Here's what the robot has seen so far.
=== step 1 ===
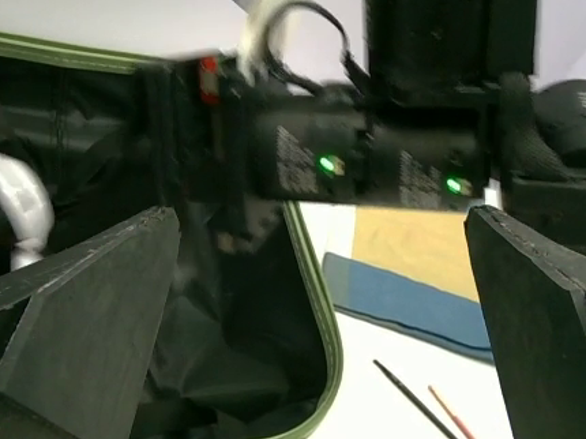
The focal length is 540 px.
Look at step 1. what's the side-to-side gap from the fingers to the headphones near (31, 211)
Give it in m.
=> left: 0.21 m
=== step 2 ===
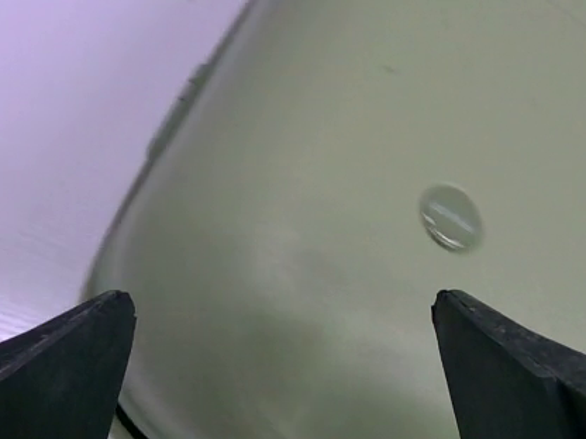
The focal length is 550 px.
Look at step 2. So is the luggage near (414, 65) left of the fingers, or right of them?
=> right
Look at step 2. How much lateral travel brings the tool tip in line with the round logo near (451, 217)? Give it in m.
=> right: 0.07 m
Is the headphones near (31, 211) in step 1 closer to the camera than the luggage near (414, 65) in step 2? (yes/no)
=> no
